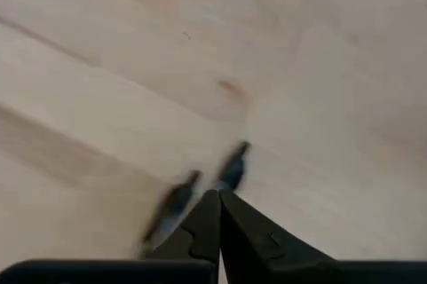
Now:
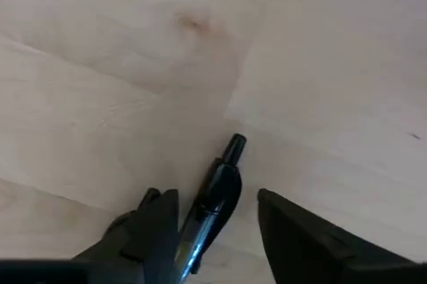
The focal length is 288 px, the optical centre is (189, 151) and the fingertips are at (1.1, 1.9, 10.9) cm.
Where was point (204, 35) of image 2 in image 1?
[232, 93]
